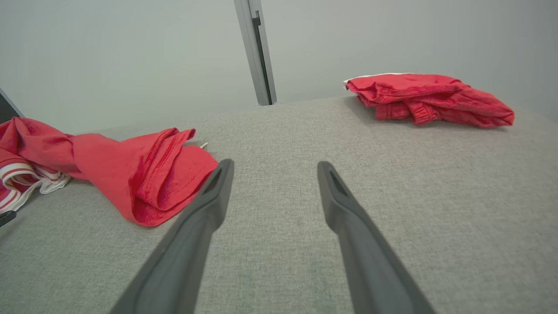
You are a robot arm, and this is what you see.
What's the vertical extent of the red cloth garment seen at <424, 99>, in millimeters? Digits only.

50

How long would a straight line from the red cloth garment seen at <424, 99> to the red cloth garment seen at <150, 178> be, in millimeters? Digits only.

311

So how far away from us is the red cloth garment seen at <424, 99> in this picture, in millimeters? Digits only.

238

